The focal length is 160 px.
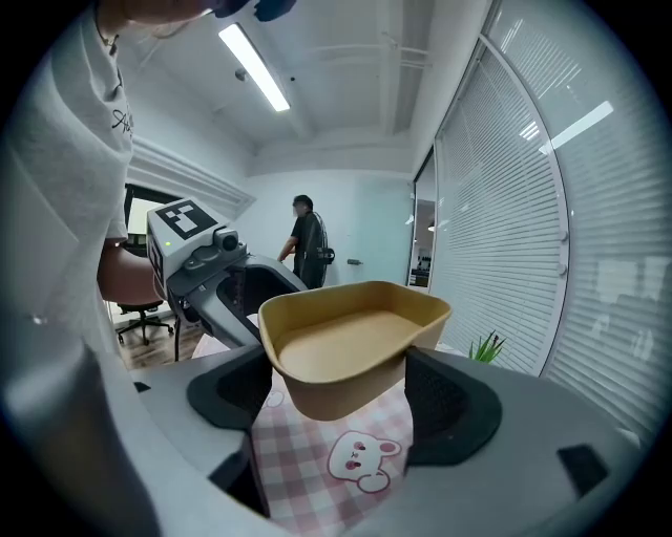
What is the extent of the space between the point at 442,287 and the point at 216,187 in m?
3.182

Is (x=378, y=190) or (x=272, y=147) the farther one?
(x=272, y=147)

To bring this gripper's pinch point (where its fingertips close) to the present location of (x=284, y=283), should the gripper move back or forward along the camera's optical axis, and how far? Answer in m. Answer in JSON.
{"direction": "forward", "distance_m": 0.079}

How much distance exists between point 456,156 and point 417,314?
141.3 centimetres

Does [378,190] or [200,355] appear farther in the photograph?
[378,190]

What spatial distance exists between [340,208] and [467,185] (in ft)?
5.811

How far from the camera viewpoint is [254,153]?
2.663 m

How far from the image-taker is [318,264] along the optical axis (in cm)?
149.2

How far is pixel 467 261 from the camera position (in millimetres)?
782

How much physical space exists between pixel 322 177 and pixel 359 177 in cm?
59.8

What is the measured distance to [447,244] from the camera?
104.4cm

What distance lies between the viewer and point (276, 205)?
2.552 meters

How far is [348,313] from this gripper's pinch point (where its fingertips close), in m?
0.043

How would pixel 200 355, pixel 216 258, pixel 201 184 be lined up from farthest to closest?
pixel 201 184, pixel 200 355, pixel 216 258

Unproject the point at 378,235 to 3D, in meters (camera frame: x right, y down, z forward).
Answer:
(0.598, -0.502, 2.221)

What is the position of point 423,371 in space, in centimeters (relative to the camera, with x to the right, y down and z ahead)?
(4.1, 4.8, 6.2)

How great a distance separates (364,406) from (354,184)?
2.575m

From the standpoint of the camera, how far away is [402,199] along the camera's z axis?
2.123m

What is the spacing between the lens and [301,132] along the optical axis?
2.210m

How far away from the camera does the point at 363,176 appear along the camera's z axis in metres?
2.224

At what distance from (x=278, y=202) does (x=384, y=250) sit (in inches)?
76.41

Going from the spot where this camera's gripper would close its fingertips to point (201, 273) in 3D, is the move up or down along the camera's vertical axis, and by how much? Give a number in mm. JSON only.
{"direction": "up", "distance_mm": 50}

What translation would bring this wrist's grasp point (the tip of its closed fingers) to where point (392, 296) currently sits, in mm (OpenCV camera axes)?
(60, -28, 41)

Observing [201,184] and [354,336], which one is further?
[201,184]

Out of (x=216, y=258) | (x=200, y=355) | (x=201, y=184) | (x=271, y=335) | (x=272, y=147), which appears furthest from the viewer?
(x=272, y=147)

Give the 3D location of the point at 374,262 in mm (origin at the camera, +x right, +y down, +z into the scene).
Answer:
(540, -108, 2261)

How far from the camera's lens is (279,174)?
8.330ft
